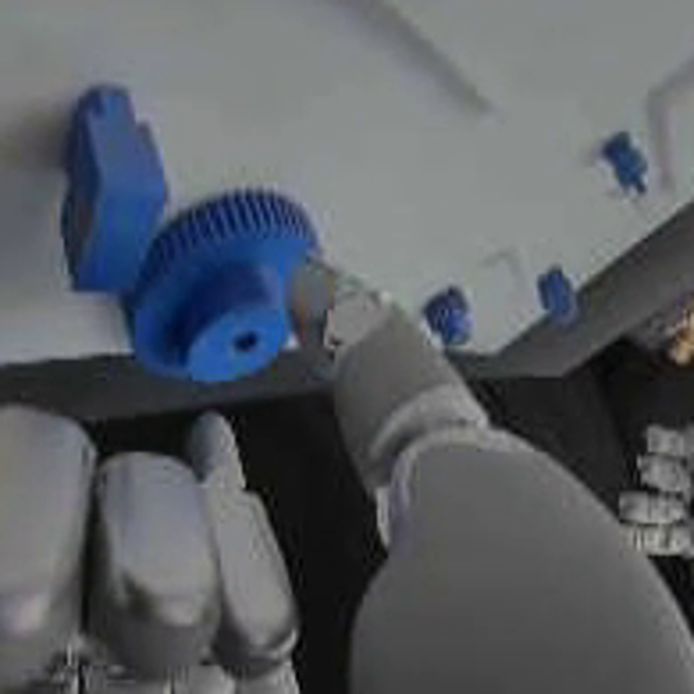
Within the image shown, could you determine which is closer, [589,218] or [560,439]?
[589,218]

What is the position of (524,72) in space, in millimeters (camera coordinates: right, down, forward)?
(50, -65, 131)

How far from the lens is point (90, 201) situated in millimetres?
74

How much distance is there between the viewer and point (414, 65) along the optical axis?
11.7 cm

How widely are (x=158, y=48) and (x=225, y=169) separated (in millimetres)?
35

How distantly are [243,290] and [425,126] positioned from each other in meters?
0.06

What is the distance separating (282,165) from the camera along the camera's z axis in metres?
0.12

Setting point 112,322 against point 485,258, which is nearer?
point 112,322

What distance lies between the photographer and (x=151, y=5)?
7.7 cm

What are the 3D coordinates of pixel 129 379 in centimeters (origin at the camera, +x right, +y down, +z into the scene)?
(-8.6, 0.7, 18.1)

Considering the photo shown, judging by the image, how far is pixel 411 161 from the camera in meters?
0.15

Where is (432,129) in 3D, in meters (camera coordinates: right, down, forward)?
(0.025, -0.052, 0.140)

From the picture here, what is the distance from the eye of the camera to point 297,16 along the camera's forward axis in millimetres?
93

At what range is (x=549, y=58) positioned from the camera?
0.425 ft

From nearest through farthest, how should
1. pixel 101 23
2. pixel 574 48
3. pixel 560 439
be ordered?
pixel 101 23 → pixel 574 48 → pixel 560 439

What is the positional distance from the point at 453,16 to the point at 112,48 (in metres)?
0.07

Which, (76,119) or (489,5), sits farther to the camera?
(489,5)

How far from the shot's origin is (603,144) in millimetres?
184

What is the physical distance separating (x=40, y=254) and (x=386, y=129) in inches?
3.60

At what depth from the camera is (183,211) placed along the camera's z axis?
0.12m

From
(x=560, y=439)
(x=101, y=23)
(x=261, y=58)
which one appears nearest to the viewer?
(x=101, y=23)

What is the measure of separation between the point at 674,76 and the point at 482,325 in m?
0.18

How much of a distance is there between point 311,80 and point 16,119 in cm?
6.2
